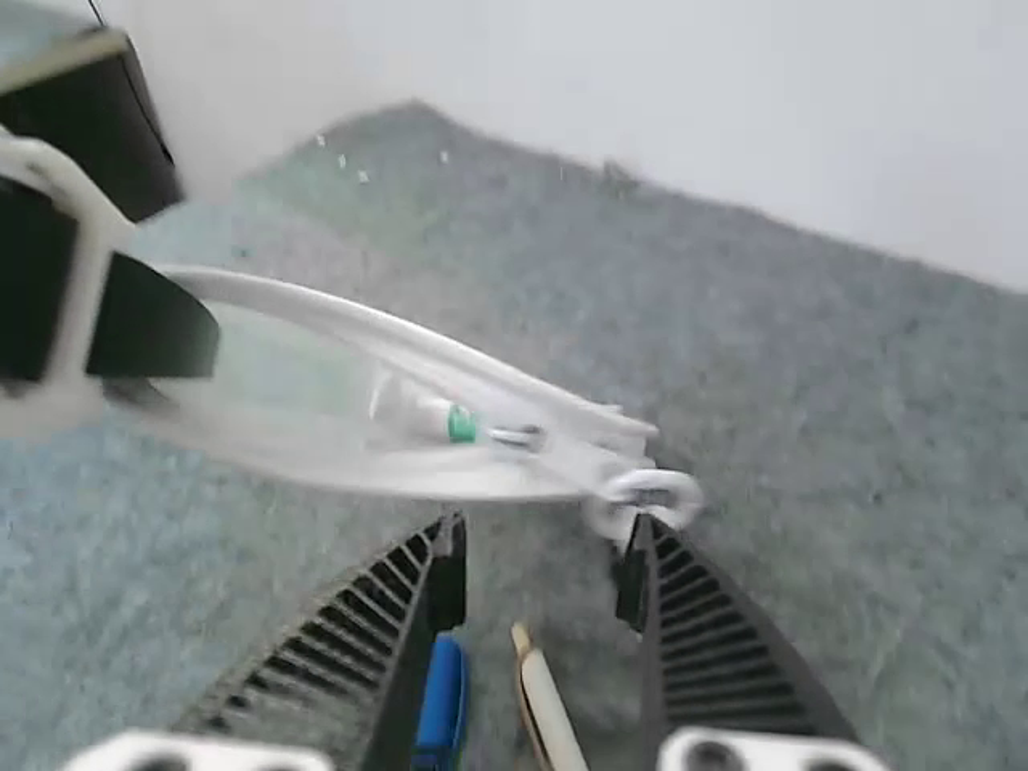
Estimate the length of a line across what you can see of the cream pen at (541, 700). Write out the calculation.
True size ≈ 1.4 cm
Edge pixels: (521, 708), (558, 694)
Apparent size = √((558 − 521)² + (708 − 694)²) = 40 px
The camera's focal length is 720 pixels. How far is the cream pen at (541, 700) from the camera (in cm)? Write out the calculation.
Distance = focal length × true size / apparent size = 720 × 1.4 / 40 = 25.2 cm
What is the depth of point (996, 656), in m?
0.251
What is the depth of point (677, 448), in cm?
33.3
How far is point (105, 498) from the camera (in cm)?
35.0
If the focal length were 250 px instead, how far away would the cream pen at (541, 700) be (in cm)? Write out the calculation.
Distance = focal length × true size / apparent size = 250 × 1.4 / 40 = 8.8 cm
